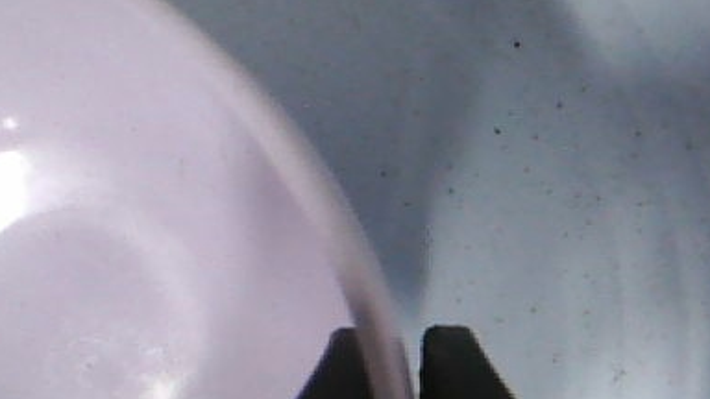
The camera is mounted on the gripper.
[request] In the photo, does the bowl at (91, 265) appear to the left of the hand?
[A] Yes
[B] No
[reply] A
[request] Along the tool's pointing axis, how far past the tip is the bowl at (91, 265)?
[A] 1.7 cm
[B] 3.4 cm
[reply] B
